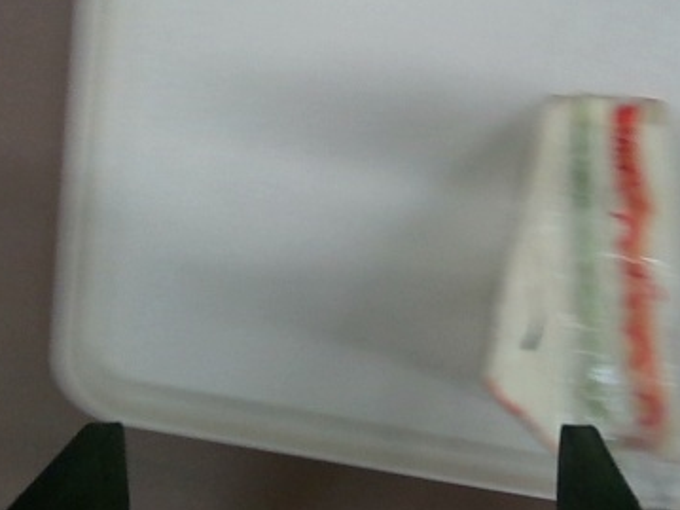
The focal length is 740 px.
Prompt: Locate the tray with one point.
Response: [285, 112]

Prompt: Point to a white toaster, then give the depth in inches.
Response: I can't tell, because I don't see any white toaster.

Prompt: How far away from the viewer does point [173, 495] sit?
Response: Around 15.5 in.

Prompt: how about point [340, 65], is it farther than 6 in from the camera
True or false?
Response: True.

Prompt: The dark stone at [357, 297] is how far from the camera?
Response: No dark stone in view, so I can't say.

